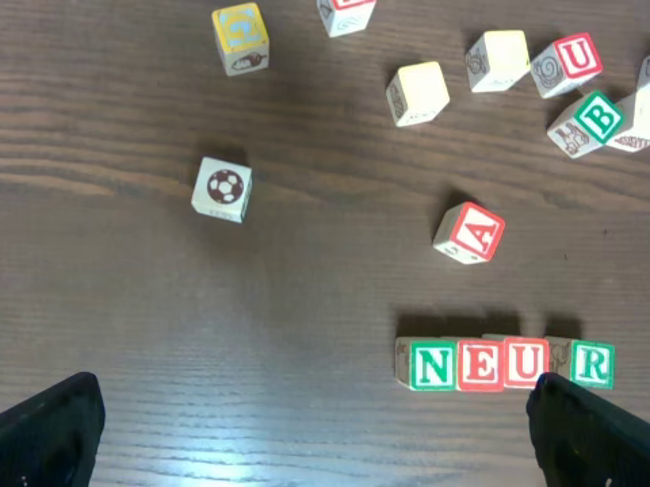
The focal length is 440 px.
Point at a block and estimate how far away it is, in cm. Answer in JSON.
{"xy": [419, 99], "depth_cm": 28.6}
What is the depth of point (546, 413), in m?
0.086
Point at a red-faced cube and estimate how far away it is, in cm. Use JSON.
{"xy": [473, 227], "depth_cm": 27.9}
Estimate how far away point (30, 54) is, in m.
0.291
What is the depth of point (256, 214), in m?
0.295
